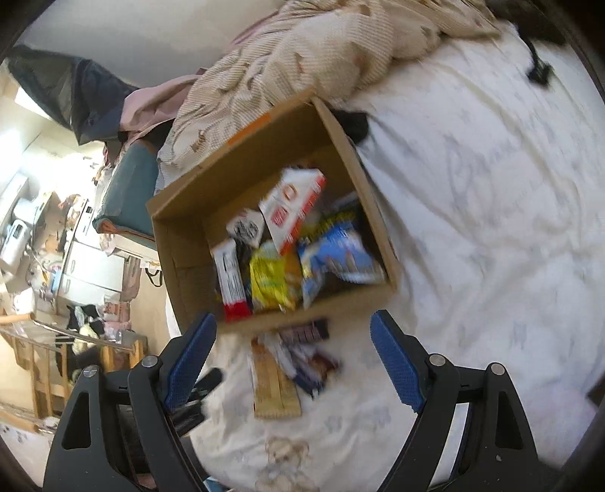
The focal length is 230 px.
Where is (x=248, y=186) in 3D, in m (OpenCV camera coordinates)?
(-0.065, -0.094, 0.323)

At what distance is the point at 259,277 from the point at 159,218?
0.611ft

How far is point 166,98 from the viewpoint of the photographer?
76.1 cm

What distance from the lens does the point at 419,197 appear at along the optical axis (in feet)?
0.785

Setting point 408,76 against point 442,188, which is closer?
point 442,188

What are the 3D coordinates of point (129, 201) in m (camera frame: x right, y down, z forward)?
(-0.496, -0.151, 0.571)

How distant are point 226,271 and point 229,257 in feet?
0.060

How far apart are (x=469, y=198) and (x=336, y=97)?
290 millimetres

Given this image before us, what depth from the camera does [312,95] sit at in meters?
0.177

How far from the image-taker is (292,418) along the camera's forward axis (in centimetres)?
24.0

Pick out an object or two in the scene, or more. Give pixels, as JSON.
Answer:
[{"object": "rumpled checked quilt", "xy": [321, 49]}]

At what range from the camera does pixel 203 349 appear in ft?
0.296

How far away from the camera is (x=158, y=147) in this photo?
31.40 inches

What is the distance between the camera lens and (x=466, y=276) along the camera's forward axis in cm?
18.4

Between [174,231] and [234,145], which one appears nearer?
[234,145]

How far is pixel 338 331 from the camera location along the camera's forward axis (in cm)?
25.4

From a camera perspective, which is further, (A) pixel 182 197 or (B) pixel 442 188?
(A) pixel 182 197

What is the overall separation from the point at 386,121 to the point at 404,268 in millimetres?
224
